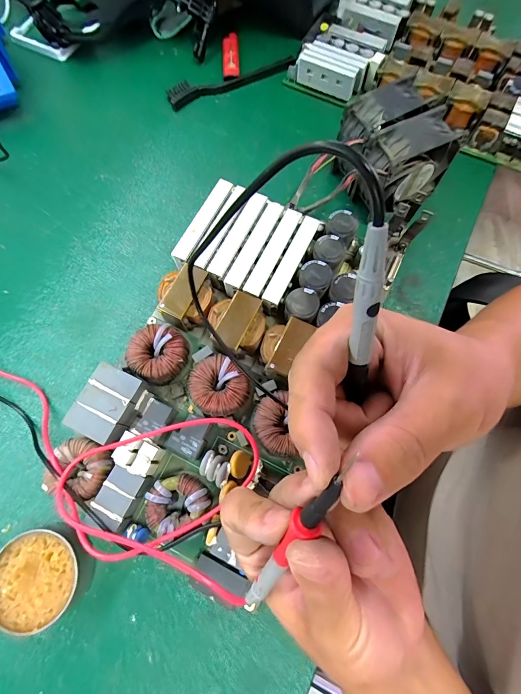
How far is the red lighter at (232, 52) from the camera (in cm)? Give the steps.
Edges: (230, 32), (231, 78)
Real size parallel to the image plane ≈ 5.9 cm
Size in pixels = √((231 - 230)² + (78 - 32)²) = 46 px
Focal length ≈ 340 px
Distance = focal length · real size / size in pixels = 340 · 5.9 / 46 = 43.6 cm
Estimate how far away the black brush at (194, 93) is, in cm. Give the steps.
Edges: (168, 101), (292, 55)
Real size parallel to the image plane ≈ 16.4 cm
Size in pixels = √((292 - 168)² + (101 - 55)²) = 132 px
Distance = focal length · real size / size in pixels = 340 · 16.4 / 132 = 42.2 cm
